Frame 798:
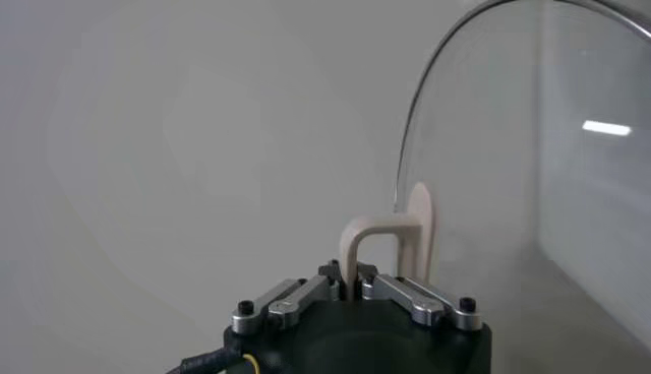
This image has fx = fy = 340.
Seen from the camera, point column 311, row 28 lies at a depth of 22.2in.
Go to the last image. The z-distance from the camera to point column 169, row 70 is 24.3in.
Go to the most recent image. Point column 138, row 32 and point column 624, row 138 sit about 29.7in from each other.
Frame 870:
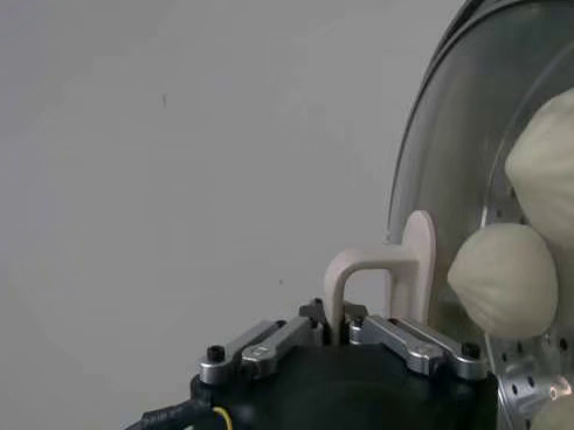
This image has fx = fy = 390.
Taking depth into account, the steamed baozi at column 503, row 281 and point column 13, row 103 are 21.7in apart.
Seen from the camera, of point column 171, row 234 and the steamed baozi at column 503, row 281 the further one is point column 171, row 234.
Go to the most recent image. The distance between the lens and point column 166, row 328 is 19.6in.
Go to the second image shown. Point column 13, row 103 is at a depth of 18.8in.
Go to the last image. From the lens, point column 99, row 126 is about 18.8in away.
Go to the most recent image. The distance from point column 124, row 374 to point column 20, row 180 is 10.8in.
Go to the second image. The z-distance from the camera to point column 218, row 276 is 19.3in.
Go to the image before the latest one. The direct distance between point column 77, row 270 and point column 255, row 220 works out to 16.7in.
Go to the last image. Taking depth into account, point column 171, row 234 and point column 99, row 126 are 6.1in apart.
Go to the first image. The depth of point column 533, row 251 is 24.6in.
